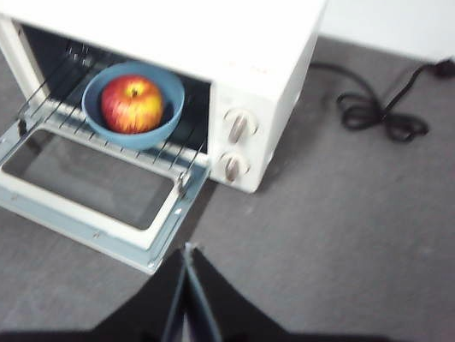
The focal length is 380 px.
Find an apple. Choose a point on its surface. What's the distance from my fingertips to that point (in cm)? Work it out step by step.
Where the fingertips would meet: pixel (187, 257), depth ≈ 13.4 cm
Apple: pixel (132, 105), depth ≈ 43.5 cm
Forward = object depth - fingertip depth = 43.5 - 13.4 = 30.1 cm
Right of the fingertips ≈ -6.3 cm
Down from the fingertips ≈ -11.4 cm
Distance = √(forward² + right² + down²) = √(30.1² + (-6.3)² + (-11.4)²) = 32.8 cm
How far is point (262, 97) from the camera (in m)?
0.372
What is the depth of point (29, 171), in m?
0.569
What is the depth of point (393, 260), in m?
0.493
